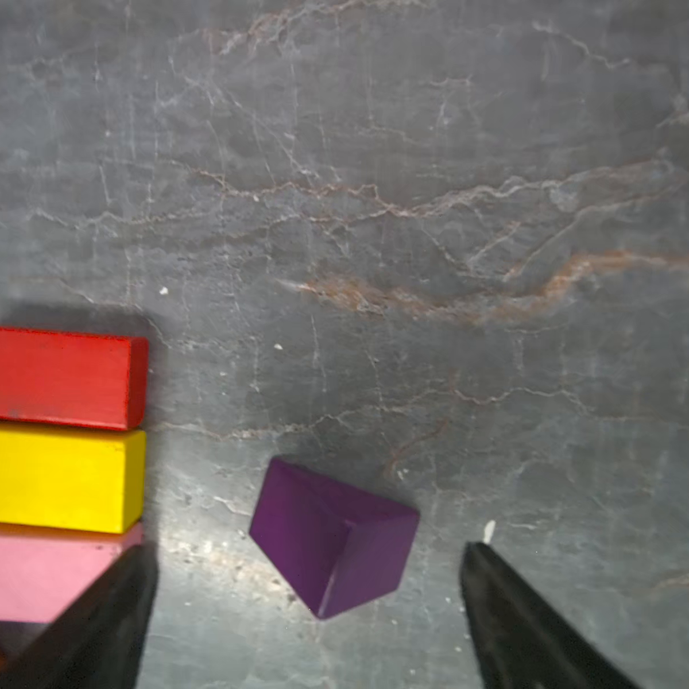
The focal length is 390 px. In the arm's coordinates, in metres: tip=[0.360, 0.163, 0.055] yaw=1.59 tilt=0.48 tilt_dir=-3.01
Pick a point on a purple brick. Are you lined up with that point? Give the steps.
Purple brick: pixel (333, 534)
Where the gripper would land: (315, 520)
Error right in the image ≈ 0.005 m
Error up in the image ≈ -0.002 m
Image right, in the arm's axes = (cos(yaw), sin(yaw)) = (cos(1.59), sin(1.59)) = (-0.019, 1.000)
Image up, in the arm's axes = (-sin(yaw), cos(yaw)) = (-1.000, -0.019)
Move = error right × image right + error up × image up = 0.005 × (-0.019, 1.000) + (-0.002) × (-1.000, -0.019) = (0.002, 0.005) m
New position = tip + move = (0.360, 0.163) + (0.002, 0.005) = (0.362, 0.168) m
Length of the move = √(0.002² + 0.005²) = 0.005 m
Lined up (within 0.02 m)? 0.005 < 0.02, so yes
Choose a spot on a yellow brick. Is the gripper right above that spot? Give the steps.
Yellow brick: pixel (34, 475)
Where the gripper would land: (315, 520)
Error right in the image ≈ -0.097 m
Error up in the image ≈ 0.009 m
Image right, in the arm's axes = (cos(yaw), sin(yaw)) = (cos(1.59), sin(1.59)) = (-0.019, 1.000)
Image up, in the arm's axes = (-sin(yaw), cos(yaw)) = (-1.000, -0.019)
Move = error right × image right + error up × image up = -0.097 × (-0.019, 1.000) + 0.009 × (-1.000, -0.019) = (-0.007, -0.097) m
New position = tip + move = (0.360, 0.163) + (-0.007, -0.097) = (0.353, 0.066) m
Length of the move = √((-0.007)² + (-0.097)²) = 0.097 m
Lined up (within 0.02 m)? 0.097 ≥ 0.02, so no
